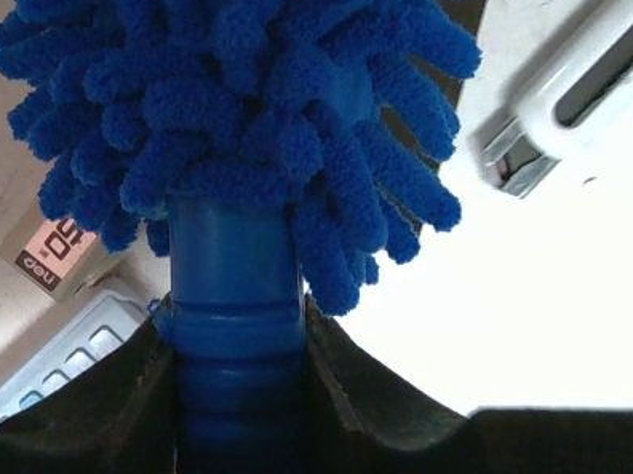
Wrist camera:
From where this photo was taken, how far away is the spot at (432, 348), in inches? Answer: 8.6 inches
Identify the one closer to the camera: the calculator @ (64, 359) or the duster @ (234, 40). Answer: the duster
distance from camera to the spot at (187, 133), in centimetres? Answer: 10.2 centimetres
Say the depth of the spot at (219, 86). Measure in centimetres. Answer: 10.0 centimetres
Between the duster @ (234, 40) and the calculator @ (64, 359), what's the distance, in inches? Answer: 5.2 inches
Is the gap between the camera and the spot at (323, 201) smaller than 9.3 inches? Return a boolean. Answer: true
